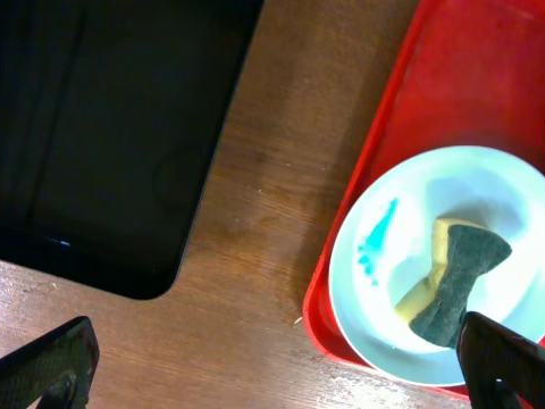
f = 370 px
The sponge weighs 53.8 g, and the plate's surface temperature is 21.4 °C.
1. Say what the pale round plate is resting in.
The red tray.
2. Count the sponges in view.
There is one sponge.
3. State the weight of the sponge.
The sponge weighs 53.8 g.
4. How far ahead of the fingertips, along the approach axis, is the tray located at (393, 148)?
0.193 m forward.
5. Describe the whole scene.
A black tray and a red tray sit on a worn brown wooden surface. A pale round plate in the red tray holds a two-tone sponge and has a streak of bright blue on it. Dark gripper fingers show at the bottom corners.
